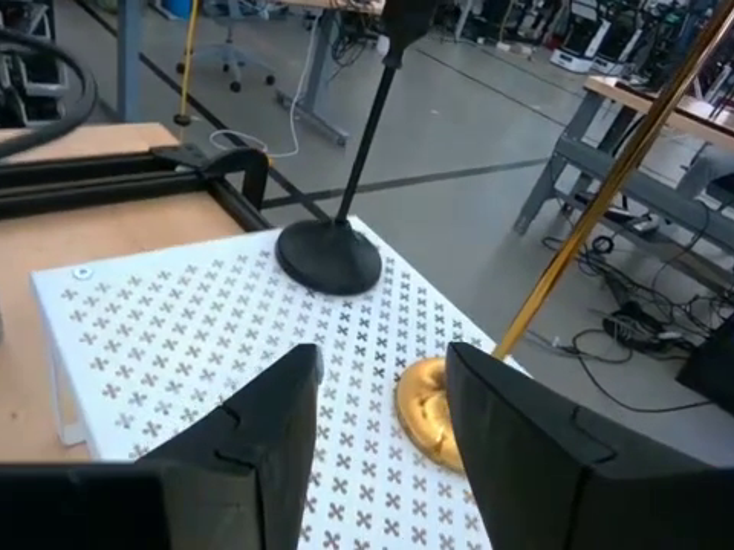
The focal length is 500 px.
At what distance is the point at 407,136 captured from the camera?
340.1 centimetres

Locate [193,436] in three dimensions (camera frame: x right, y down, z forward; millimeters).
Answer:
(-23, 21, 63)

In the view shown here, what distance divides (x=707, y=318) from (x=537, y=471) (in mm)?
2658

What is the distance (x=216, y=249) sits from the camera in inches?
11.44

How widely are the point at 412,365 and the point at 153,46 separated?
12.532 feet

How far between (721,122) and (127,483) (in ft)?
8.74

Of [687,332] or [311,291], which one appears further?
[687,332]

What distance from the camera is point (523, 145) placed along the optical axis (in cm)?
393.9

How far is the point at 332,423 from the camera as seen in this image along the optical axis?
22.1 cm

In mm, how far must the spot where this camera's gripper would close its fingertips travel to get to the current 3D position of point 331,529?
107

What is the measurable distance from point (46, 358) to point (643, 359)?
7.387 feet

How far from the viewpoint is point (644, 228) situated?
2.61 meters

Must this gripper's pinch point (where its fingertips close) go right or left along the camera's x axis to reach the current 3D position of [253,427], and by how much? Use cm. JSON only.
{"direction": "left", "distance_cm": 1.8}

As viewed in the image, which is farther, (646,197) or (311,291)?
(646,197)

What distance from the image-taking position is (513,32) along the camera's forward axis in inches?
254.93

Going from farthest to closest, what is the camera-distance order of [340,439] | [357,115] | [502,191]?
1. [357,115]
2. [502,191]
3. [340,439]

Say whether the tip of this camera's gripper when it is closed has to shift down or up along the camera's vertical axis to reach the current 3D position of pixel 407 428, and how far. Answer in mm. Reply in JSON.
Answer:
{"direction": "down", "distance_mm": 51}

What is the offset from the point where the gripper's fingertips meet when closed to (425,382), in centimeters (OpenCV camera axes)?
(2.5, 3.3, 13.5)

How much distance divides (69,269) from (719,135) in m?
2.38

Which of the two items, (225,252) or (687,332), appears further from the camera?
(687,332)

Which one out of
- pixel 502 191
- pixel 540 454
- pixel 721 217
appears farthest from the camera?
pixel 502 191

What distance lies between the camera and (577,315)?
2.24 meters

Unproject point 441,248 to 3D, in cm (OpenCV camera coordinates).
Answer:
(34.2, -12.6, 236.0)

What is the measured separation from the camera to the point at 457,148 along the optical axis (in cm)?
348.5

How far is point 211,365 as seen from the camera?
22.4 cm

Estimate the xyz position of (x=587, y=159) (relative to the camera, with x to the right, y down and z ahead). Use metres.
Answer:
(1.051, -0.553, 2.440)

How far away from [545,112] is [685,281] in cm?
277.0
